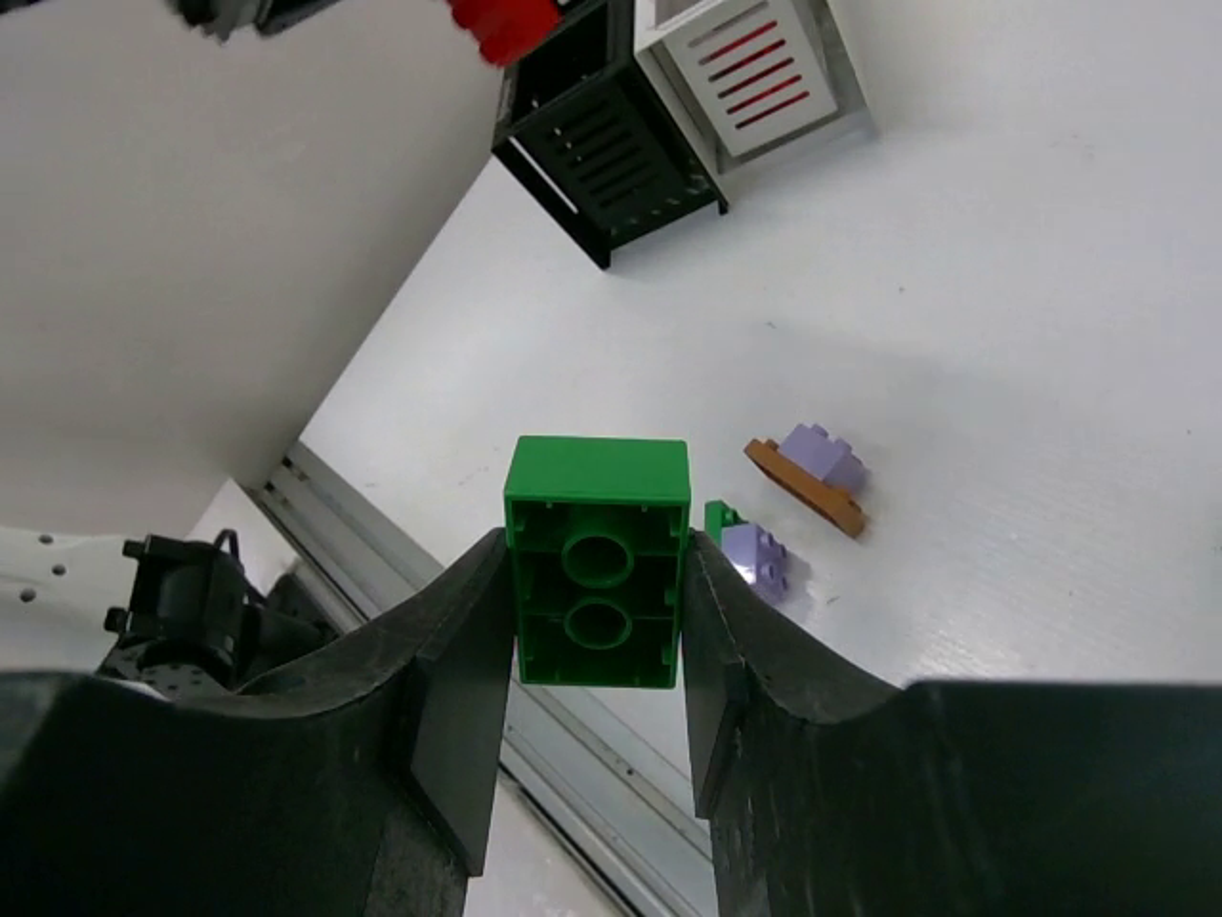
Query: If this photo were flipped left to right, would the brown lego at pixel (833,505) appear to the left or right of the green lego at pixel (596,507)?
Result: left
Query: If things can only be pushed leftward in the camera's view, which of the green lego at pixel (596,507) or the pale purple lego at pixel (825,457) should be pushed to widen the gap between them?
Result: the green lego
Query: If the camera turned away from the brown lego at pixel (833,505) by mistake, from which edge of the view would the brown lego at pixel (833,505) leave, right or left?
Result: right
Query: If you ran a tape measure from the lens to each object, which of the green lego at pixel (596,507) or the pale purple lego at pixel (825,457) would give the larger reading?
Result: the pale purple lego
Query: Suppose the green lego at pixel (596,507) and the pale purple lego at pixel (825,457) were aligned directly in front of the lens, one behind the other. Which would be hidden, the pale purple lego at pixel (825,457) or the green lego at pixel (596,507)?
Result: the pale purple lego
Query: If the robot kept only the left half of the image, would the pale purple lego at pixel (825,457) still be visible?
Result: no
